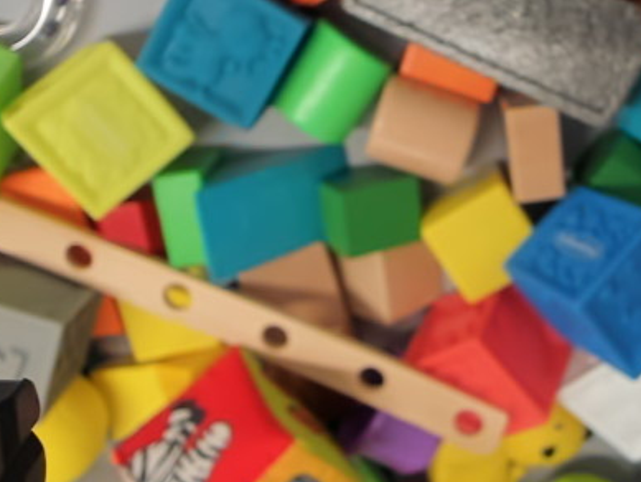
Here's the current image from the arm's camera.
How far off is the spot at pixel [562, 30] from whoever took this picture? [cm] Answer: Approximately 33.3 centimeters.
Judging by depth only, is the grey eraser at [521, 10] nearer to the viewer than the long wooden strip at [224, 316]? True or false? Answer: True.
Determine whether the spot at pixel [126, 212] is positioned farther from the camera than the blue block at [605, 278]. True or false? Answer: True.
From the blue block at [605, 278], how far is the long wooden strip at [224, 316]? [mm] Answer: Approximately 180 millimeters.
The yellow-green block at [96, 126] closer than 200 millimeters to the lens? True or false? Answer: False.
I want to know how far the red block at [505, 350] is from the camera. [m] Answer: Approximately 0.388 meters.
